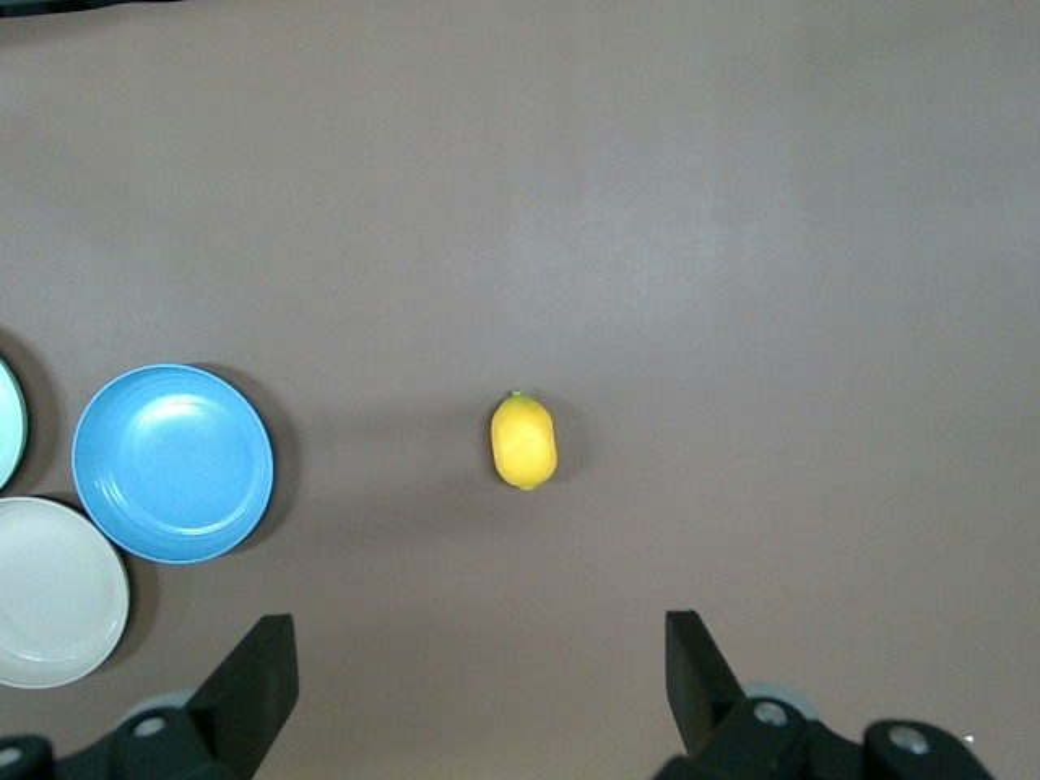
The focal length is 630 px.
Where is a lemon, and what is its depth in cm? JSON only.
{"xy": [522, 423], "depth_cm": 56.7}
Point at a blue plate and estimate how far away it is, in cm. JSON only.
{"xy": [171, 447], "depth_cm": 62.7}
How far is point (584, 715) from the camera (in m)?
0.653
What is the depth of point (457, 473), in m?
0.632
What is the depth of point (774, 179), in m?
0.593
